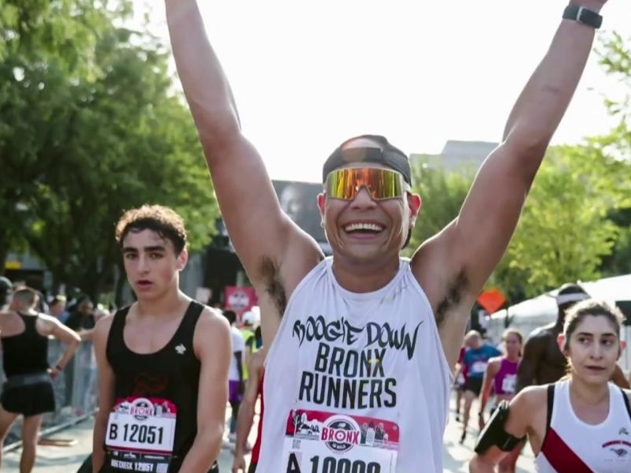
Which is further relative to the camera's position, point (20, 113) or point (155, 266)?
point (20, 113)

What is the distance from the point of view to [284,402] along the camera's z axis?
3.06 m

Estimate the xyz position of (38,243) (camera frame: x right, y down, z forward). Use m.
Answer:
(-8.84, 0.21, 37.62)

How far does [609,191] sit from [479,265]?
897 inches

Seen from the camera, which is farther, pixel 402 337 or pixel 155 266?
pixel 155 266

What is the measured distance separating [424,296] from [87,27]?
42.3 feet

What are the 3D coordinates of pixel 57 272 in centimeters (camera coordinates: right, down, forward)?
(-868, 121, 3962)

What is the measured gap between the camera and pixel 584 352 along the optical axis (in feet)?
17.4

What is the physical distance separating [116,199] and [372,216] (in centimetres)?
3472

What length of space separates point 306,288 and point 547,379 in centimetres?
671

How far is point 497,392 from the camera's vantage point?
629 inches

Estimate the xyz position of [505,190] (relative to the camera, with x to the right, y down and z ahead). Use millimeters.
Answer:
(504, -123, 3077)

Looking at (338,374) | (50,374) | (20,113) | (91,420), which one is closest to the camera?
(338,374)

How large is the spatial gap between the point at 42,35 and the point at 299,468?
12.3m

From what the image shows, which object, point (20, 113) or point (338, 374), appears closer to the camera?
point (338, 374)

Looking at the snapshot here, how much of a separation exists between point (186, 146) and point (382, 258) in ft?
118

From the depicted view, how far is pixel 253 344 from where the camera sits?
16.3 meters

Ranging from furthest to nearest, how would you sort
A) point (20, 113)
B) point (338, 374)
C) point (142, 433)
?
point (20, 113) → point (142, 433) → point (338, 374)

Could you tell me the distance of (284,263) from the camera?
10.6 feet

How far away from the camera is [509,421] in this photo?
17.1 ft

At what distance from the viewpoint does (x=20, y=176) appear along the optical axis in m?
33.6

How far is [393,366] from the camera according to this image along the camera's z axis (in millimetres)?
2981

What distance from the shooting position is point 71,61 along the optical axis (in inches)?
590
